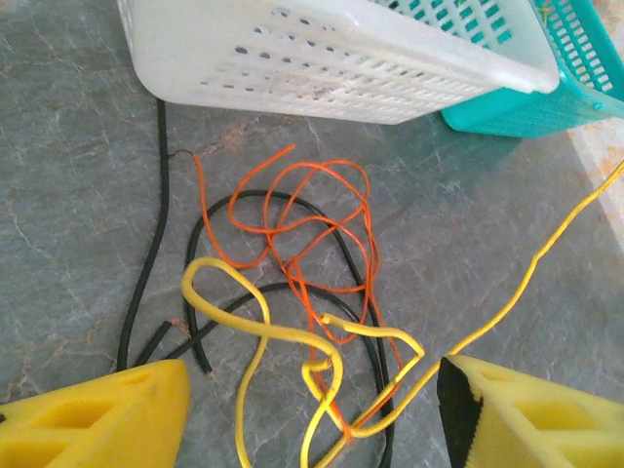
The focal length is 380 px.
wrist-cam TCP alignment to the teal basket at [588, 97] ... 19 centimetres right and 4 centimetres up
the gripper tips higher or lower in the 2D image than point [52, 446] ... higher
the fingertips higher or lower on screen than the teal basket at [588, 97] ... lower
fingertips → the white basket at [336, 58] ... 12 centimetres
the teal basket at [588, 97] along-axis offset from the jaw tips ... 22 centimetres
